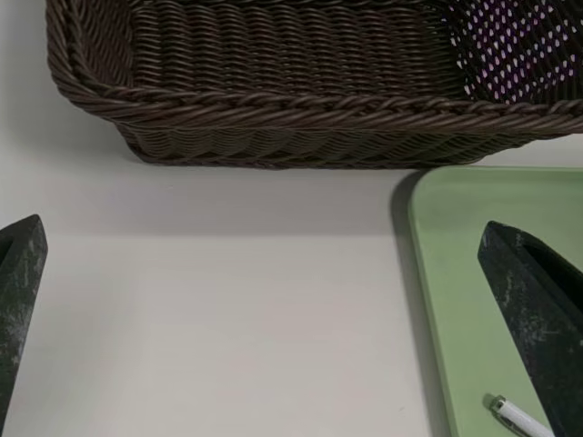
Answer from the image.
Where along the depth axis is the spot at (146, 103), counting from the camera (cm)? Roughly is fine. 26 centimeters.
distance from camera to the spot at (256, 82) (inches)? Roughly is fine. 15 inches.
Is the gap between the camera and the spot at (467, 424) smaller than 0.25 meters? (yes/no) No.
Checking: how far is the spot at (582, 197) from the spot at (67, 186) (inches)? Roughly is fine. 13 inches.
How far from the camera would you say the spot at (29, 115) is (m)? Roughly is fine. 0.36 meters.
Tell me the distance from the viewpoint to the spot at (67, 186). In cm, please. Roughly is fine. 34 centimeters.
